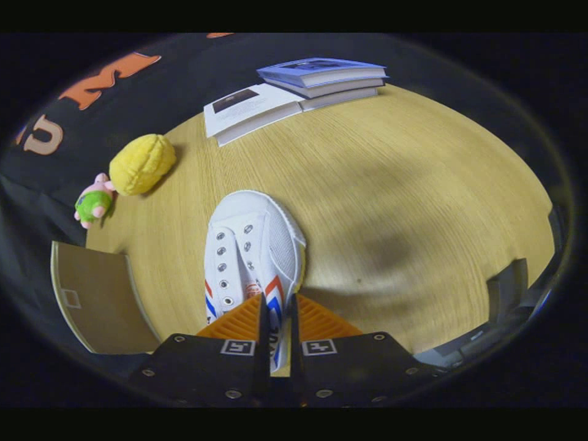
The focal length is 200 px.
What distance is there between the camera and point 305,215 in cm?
21.8

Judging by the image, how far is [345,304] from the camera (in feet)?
0.559

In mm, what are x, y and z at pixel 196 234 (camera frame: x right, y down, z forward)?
(-132, 22, 252)

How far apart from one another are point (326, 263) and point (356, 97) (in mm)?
325

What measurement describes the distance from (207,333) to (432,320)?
0.195 meters

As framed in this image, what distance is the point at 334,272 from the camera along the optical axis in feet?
0.609

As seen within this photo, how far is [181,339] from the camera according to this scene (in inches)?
2.51

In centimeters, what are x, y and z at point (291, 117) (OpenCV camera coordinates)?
(-0.2, -19.8, 29.8)

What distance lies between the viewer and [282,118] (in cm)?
30.4

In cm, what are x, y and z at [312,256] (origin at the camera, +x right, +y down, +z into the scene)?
(1.9, 4.1, 19.8)

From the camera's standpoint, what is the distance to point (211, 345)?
0.064 metres

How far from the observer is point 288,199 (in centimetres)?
23.2

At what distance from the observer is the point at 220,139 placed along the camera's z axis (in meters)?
0.302

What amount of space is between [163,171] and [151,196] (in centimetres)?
6.5

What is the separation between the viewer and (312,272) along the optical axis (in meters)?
0.192
